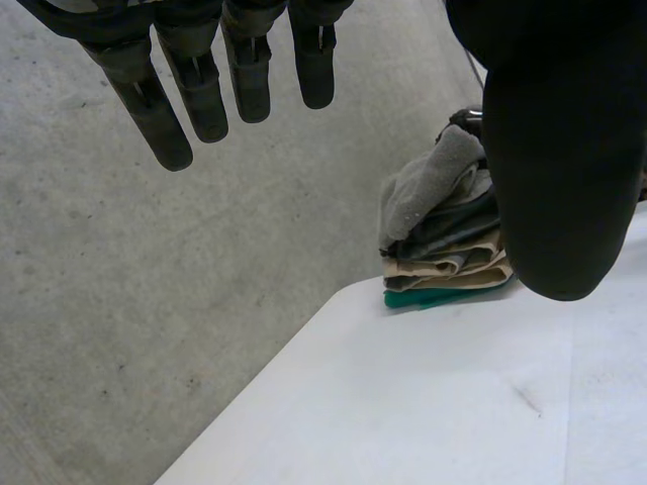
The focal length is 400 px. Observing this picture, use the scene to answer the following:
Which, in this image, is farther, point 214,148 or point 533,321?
point 214,148

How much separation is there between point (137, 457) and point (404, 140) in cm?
129.2

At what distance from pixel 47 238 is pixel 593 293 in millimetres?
722

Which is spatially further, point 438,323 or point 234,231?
point 234,231

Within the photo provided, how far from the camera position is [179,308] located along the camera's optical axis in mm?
684

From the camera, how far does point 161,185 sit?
0.72m

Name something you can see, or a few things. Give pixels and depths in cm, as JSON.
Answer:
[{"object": "grey concrete floor", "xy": [153, 302], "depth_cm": 65.3}]

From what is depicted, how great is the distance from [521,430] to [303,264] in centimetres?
64.6

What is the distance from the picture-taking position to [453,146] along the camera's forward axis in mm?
510

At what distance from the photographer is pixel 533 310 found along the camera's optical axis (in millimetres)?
484

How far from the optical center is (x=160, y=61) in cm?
79.2

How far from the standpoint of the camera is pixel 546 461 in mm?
299

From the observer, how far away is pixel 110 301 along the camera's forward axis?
23.87 inches

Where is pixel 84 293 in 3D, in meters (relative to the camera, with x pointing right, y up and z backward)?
(-0.355, -0.071, -0.583)

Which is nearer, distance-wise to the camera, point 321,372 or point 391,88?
point 321,372

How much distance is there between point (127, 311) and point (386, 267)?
413 mm

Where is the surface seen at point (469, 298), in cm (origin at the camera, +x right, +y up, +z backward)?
(21.6, -7.9, -59.0)

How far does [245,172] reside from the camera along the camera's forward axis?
87.8 centimetres
